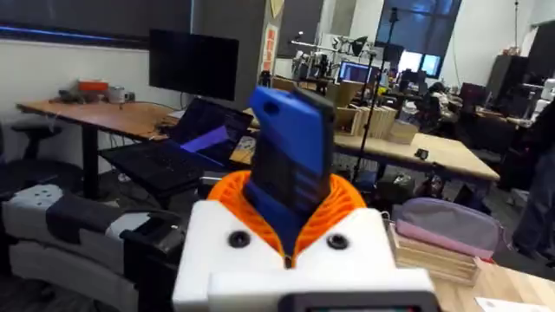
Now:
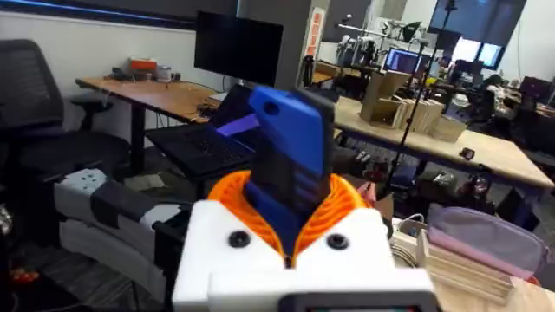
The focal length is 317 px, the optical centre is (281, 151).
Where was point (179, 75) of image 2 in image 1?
[133, 95]
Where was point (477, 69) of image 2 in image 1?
[421, 78]
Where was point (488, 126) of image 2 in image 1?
[436, 130]
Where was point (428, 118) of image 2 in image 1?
[383, 123]
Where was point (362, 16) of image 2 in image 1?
[312, 33]
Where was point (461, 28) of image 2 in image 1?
[404, 42]
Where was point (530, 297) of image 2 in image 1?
[493, 276]
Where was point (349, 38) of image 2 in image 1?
[302, 54]
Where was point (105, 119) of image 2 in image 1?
[52, 145]
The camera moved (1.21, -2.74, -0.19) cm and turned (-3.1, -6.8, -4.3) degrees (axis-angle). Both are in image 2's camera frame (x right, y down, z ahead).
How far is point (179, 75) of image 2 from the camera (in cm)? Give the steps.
Match in image 1: (133, 95)
Lens distortion: small
Without the rotation = (133, 95) rotated by (3.1, 6.8, 4.3) degrees = (180, 71)
Shift in y = 71 - 75 = -4 px, too small to triangulate
Estimated depth ≈ 223.1 cm
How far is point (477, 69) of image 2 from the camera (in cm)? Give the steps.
Match in image 1: (421, 78)
Lens distortion: small
Without the rotation = (421, 78) rotated by (3.1, 6.8, 4.3) degrees = (477, 67)
Shift in y = 67 - 69 = -2 px, too small to triangulate
Estimated depth ≈ 570.5 cm
